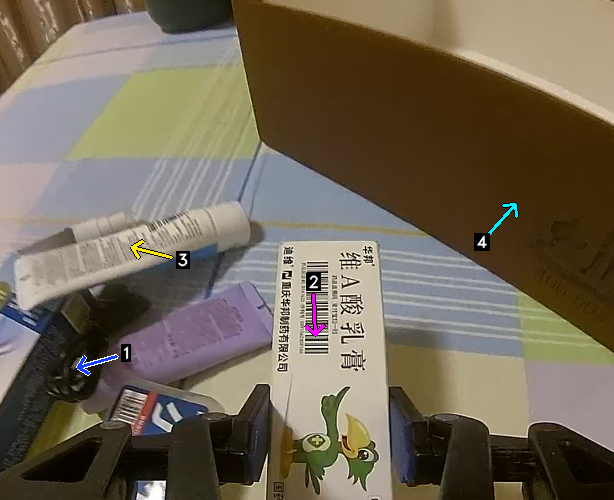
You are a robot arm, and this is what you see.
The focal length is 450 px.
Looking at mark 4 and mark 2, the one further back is mark 4.
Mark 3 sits 0.243 m from the camera.
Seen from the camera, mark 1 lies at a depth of 0.181 m.
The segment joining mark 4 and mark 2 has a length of 0.124 m.
